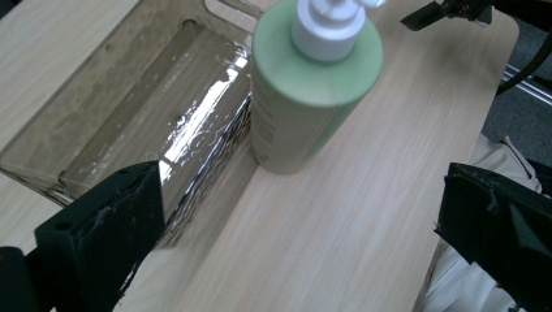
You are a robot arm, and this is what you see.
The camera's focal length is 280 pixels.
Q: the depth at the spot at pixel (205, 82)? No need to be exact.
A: 14 inches
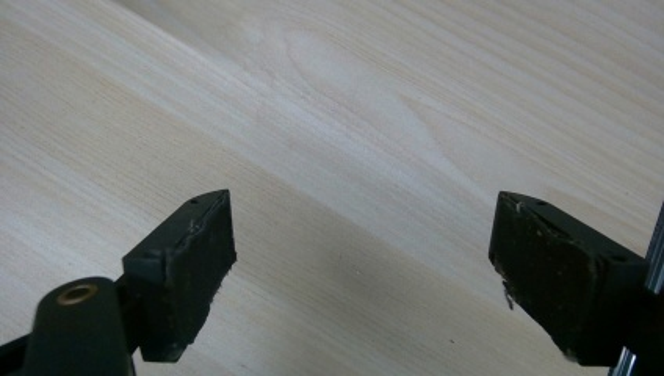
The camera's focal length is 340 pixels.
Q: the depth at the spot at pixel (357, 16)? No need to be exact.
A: 7 inches
